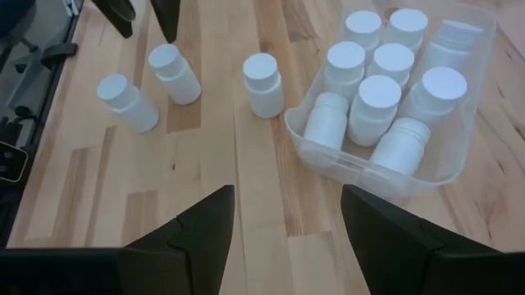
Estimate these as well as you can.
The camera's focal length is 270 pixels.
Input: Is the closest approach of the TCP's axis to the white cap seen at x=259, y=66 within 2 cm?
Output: no
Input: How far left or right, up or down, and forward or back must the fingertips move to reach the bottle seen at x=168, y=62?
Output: Head 11.7 cm to the left, 4.2 cm up and 21.3 cm forward.
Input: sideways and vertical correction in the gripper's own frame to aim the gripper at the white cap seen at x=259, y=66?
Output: To line the gripper up with the white cap seen at x=259, y=66 in its own frame, it should move 1.5 cm to the left and 3.9 cm up.
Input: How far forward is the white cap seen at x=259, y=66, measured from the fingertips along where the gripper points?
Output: Roughly 18.9 cm.
